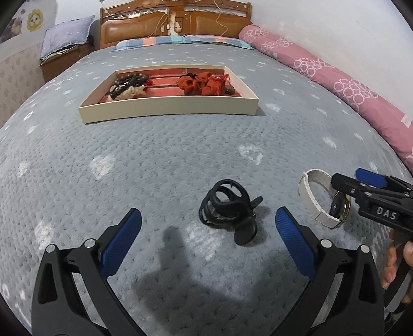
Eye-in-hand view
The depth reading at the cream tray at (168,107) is 25.0 centimeters.
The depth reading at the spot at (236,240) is 13.1 centimeters.
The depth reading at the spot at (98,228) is 12.6 centimeters.
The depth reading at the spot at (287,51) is 87.4 centimeters.
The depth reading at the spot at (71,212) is 12.9 centimeters.
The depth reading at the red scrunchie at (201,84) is 30.9 centimeters.
